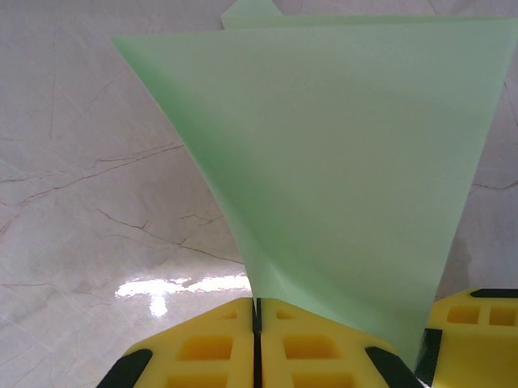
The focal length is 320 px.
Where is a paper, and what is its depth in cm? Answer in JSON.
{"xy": [333, 139], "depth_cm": 11.3}
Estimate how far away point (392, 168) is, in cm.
12.0
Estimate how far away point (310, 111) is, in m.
0.109
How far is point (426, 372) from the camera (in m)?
0.120
